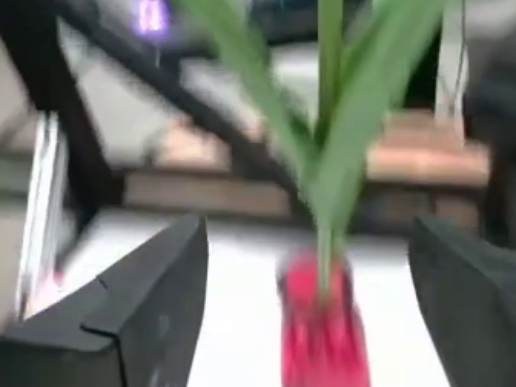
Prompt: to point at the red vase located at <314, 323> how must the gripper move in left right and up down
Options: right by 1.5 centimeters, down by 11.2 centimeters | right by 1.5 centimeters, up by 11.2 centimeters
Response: right by 1.5 centimeters, down by 11.2 centimeters

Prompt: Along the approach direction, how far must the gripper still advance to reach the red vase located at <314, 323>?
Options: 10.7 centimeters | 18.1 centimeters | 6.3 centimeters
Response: 10.7 centimeters

